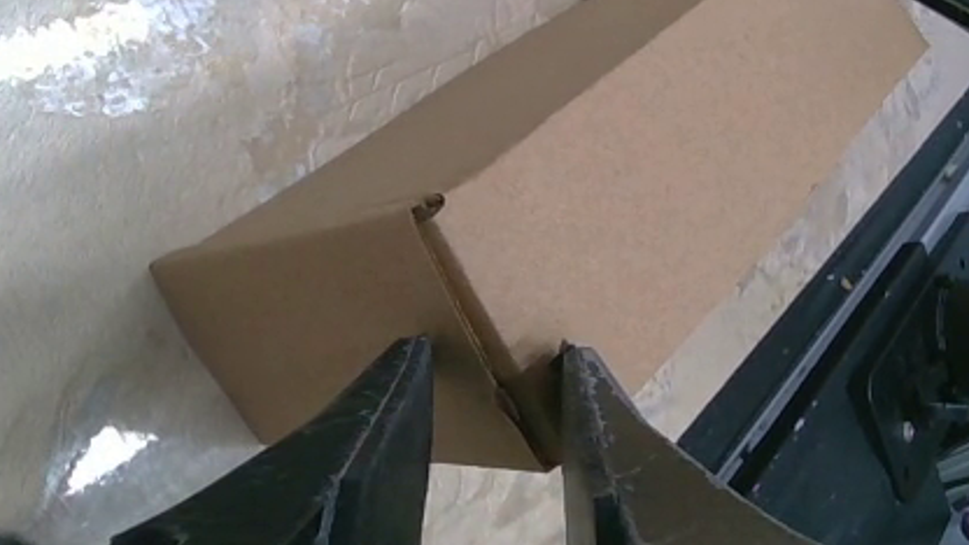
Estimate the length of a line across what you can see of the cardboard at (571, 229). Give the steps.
Physical size: about 20.7 cm
Opposite edges: (252, 426), (909, 21)
Apparent size = sqrt((909 - 252)^2 + (426 - 21)^2) = 772 px
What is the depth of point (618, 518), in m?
0.079
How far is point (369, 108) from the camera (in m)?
0.244
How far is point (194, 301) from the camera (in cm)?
19.0
